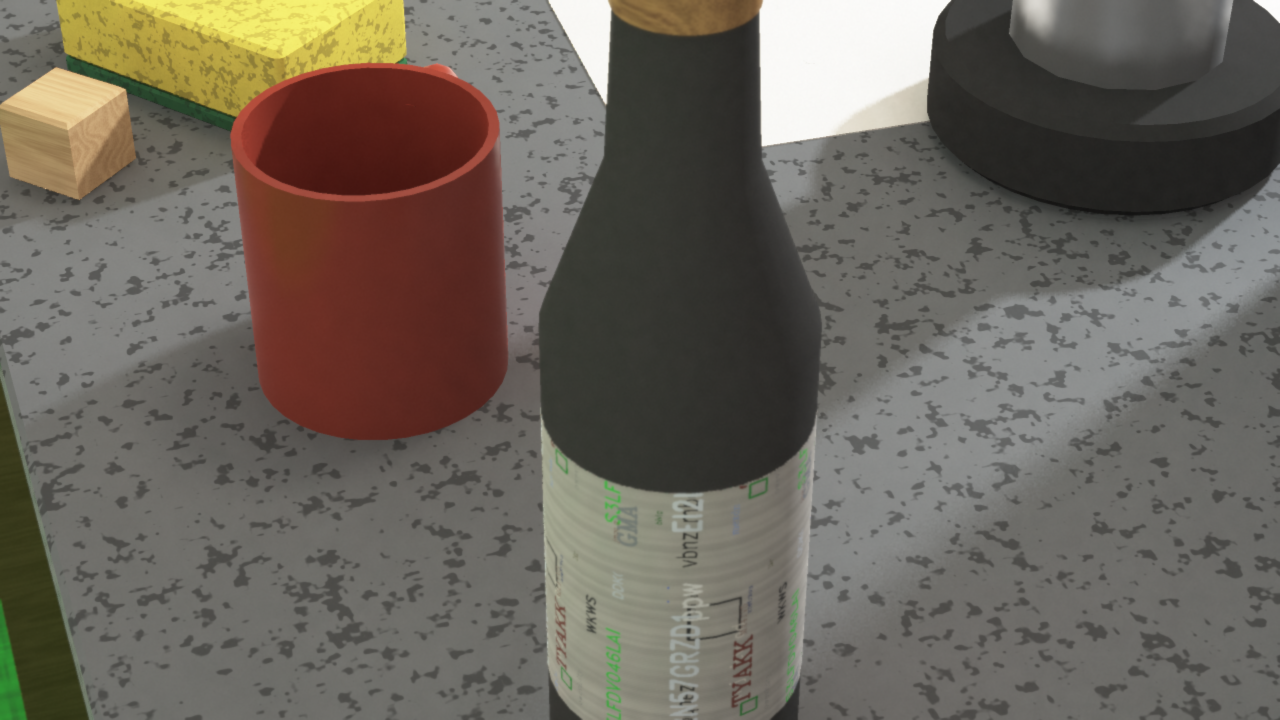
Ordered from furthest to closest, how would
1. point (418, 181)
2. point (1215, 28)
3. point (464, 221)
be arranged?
point (1215, 28)
point (418, 181)
point (464, 221)

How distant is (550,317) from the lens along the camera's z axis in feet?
1.584

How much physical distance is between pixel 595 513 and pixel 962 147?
33.9 cm

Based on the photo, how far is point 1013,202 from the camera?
783 millimetres

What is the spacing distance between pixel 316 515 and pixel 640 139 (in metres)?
0.237

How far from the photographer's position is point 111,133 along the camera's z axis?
785 millimetres

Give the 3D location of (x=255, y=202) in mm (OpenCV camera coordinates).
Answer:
(-107, -44, 646)

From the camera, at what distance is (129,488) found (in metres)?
0.661

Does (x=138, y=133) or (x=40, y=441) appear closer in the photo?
(x=40, y=441)

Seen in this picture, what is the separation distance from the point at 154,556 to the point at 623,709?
0.575 ft

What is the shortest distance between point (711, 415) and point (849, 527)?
0.187m

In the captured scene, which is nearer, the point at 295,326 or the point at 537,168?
the point at 295,326

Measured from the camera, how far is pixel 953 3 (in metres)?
0.821

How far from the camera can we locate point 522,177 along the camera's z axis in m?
0.795

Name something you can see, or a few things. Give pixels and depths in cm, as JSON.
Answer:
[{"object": "block", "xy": [67, 133], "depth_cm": 76.4}]

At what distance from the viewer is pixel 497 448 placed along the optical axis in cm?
67.6

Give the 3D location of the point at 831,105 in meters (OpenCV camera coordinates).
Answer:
(0.069, -0.091, 0.833)

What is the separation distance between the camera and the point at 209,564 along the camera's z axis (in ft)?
2.085
